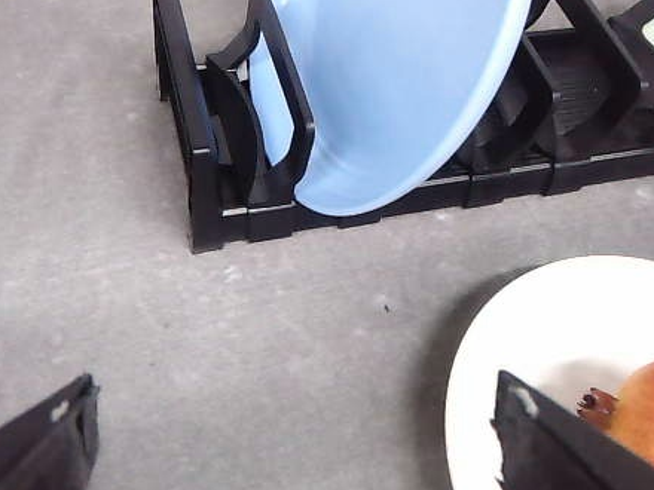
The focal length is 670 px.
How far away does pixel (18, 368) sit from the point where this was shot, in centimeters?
Roughly 30.0 cm from the viewpoint.
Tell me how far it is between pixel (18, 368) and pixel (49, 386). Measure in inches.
0.7 in
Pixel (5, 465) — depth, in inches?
The depth is 3.5 in.
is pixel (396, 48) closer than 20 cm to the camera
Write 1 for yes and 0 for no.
0
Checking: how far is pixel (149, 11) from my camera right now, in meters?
Estimated at 0.438 m.
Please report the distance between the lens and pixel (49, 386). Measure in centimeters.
It's 29.8 cm away.
